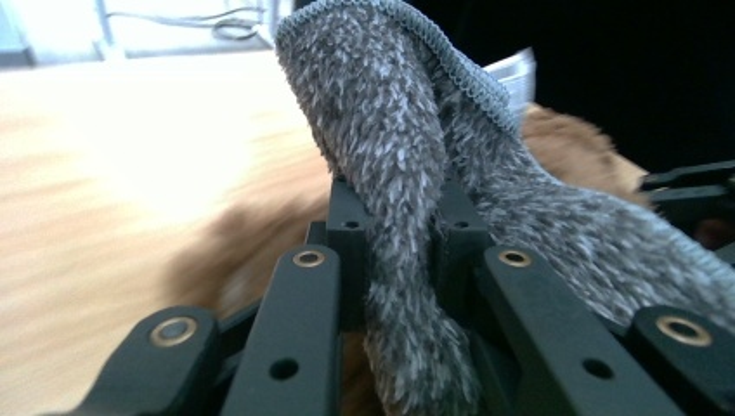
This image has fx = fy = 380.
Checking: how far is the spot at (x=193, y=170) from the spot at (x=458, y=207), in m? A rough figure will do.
Approximately 0.25 m.

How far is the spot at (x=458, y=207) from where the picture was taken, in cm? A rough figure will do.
Approximately 9 cm.

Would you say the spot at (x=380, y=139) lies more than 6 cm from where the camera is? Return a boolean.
True

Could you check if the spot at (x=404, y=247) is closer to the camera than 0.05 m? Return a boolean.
False

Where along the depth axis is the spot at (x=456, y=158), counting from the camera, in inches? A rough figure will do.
Approximately 5 in.

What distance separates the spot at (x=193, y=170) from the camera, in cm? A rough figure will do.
Approximately 29 cm.

